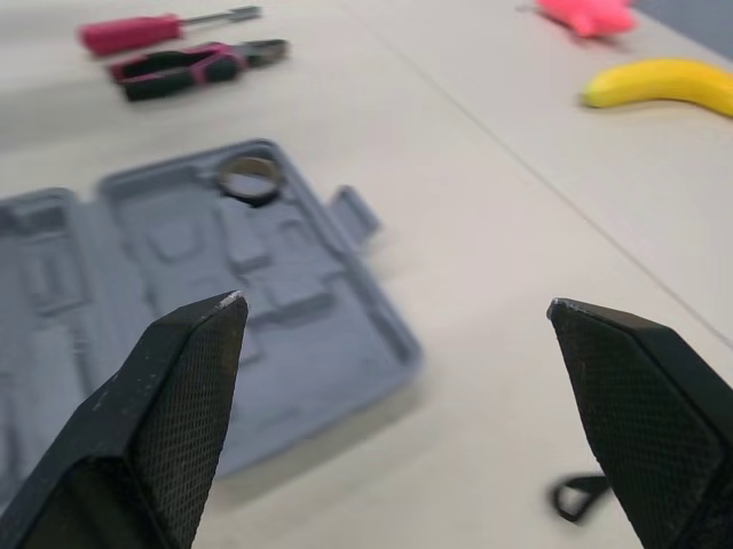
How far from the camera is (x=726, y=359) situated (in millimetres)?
268

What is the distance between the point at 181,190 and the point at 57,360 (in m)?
0.133

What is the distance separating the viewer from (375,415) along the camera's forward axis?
8.67 inches

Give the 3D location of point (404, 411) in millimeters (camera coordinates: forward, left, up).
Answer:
(223, -19, -67)

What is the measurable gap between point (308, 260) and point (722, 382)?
220 millimetres

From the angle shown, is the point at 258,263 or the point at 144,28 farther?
the point at 144,28

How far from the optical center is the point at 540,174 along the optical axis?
1.169ft

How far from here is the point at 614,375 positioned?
0.078 meters

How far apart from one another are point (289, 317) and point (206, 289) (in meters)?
0.051

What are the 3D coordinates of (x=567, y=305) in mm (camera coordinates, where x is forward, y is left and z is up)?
(95, -43, -6)

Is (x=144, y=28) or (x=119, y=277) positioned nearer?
(x=119, y=277)

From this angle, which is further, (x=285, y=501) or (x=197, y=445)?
(x=285, y=501)

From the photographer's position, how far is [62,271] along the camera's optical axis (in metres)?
0.242

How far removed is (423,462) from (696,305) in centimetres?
22.0

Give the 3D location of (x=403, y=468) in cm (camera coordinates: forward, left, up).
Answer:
(20.8, -1.7, -8.9)

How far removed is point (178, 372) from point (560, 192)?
342 millimetres

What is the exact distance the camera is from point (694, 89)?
431 mm

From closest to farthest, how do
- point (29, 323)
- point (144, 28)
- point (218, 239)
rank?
point (29, 323)
point (218, 239)
point (144, 28)

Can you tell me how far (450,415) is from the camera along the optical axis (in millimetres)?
224

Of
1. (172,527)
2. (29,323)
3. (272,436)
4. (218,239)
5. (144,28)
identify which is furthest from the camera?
(144,28)

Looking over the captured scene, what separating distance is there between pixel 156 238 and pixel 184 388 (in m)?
0.222

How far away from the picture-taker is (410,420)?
22.1cm

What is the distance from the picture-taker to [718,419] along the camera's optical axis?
0.058 m
